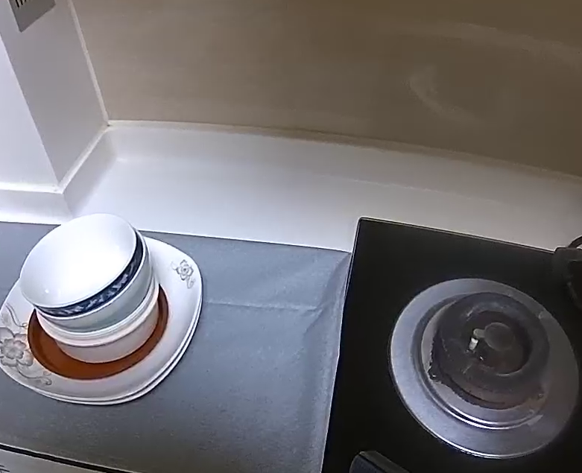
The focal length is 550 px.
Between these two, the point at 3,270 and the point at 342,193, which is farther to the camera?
the point at 342,193

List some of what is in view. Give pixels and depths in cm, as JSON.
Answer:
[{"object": "grey mat", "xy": [247, 377], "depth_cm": 51.0}, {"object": "brown-rimmed plate", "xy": [46, 356], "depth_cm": 50.1}, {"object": "white floral plate", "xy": [13, 343], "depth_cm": 50.9}, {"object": "gas hob", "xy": [486, 358], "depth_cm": 48.3}]

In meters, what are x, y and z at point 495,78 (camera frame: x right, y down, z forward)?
(0.244, -0.188, 0.607)

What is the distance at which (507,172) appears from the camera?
2.218 ft

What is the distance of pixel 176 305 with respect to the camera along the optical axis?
0.545 m

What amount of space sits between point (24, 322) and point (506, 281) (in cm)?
52.8

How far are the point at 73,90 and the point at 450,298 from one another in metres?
0.516

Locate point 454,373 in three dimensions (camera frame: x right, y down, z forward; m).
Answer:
(0.151, 0.116, 0.479)

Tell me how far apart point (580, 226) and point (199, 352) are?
0.512 meters

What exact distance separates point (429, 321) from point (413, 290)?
1.80 inches

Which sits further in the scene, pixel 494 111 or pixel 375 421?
pixel 494 111

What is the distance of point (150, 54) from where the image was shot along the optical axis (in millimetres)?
672

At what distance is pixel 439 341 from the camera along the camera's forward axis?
50.8 cm

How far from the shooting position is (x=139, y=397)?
491 mm

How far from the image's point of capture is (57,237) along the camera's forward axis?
1.677 ft

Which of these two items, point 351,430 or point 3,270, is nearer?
point 351,430

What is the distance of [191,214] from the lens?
0.689m

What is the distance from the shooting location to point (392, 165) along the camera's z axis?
2.322ft
